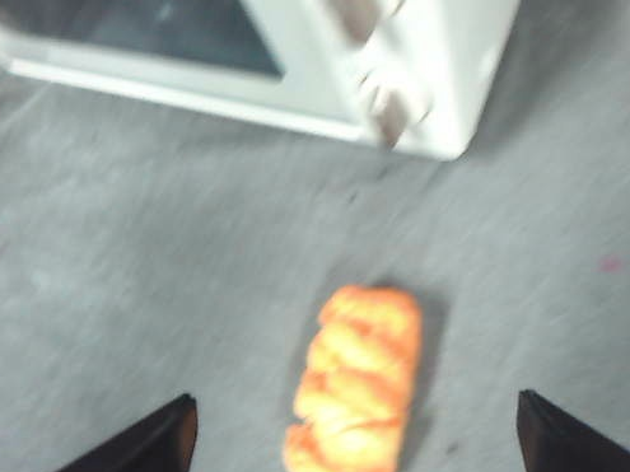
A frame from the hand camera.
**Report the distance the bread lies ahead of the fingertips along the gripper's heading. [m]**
roughly 0.140 m

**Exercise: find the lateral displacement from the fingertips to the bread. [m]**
left by 0.001 m

